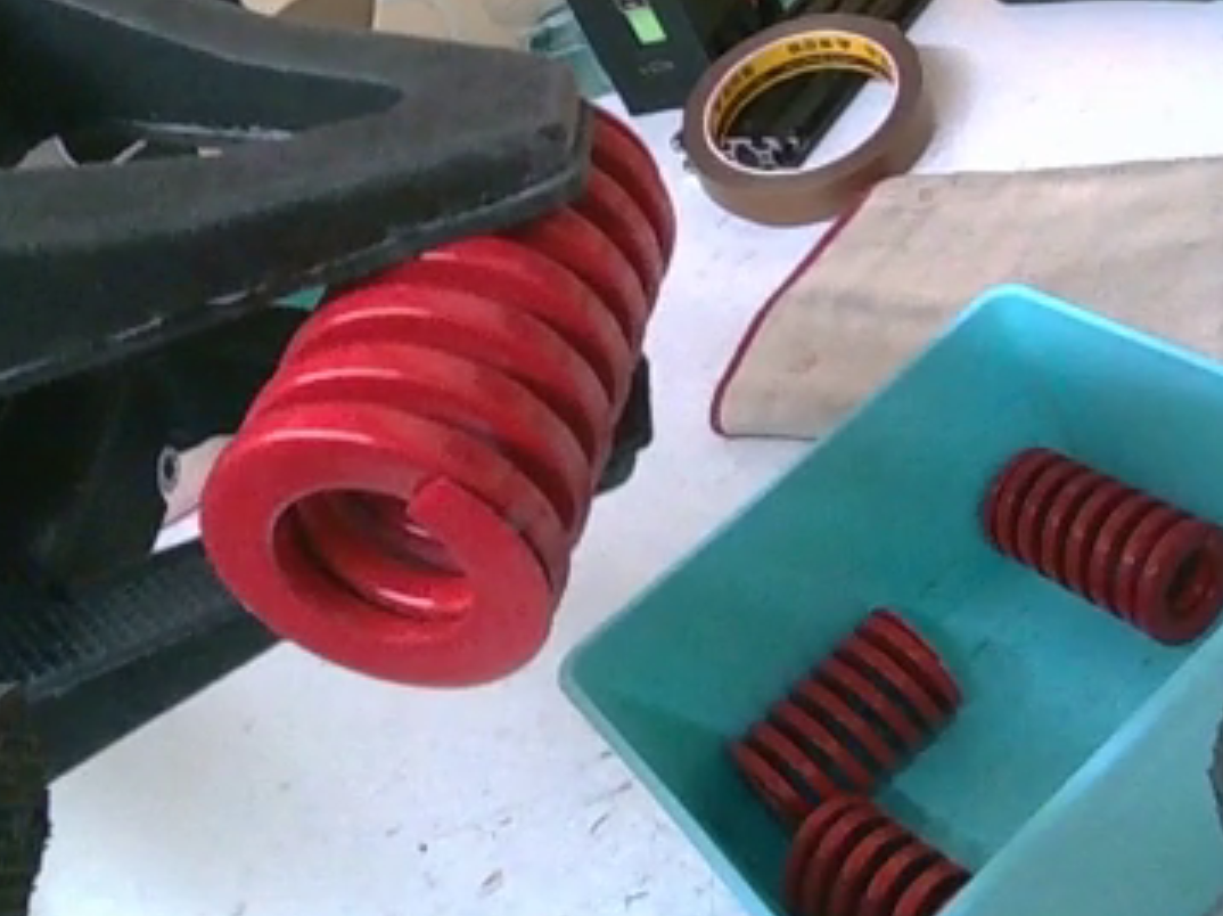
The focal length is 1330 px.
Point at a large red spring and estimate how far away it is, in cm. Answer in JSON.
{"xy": [401, 490], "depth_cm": 9.9}
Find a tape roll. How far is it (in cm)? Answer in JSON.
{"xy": [801, 46], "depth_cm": 56.0}
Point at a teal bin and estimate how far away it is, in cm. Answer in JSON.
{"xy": [1197, 439], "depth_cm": 29.0}
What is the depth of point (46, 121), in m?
0.137
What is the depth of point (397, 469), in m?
0.098
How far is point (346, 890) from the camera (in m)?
0.363
